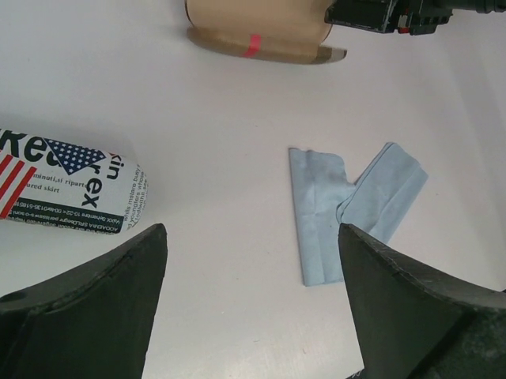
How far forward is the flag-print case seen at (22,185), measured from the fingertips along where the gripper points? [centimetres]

about 6.4cm

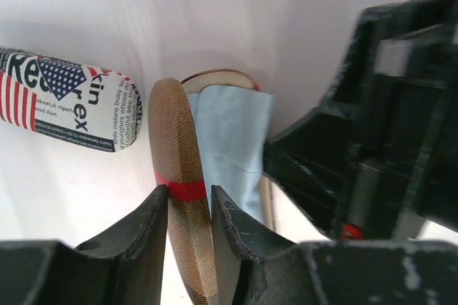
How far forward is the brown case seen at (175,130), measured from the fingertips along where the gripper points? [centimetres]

about 1.7cm

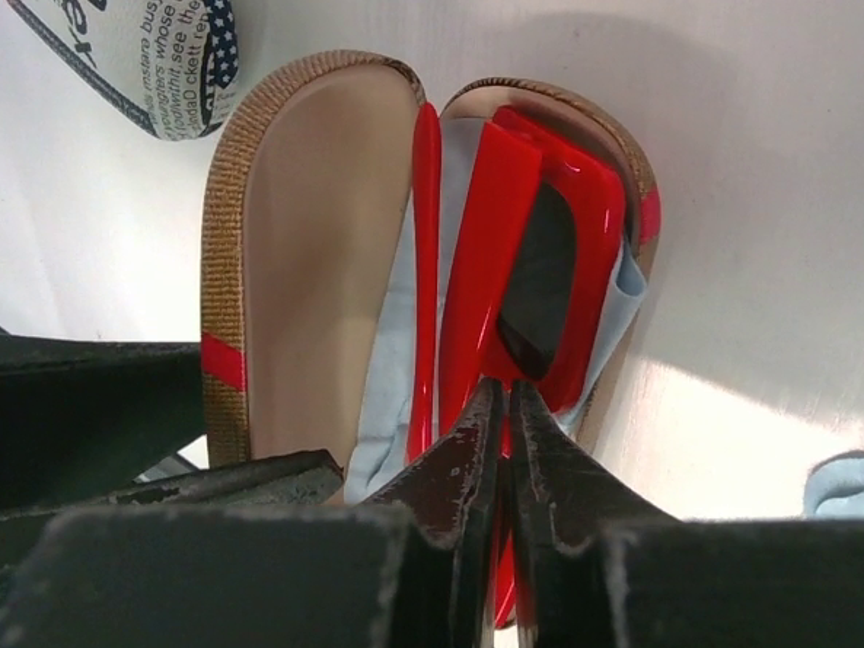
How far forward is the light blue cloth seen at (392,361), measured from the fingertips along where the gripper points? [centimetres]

about 1.4cm

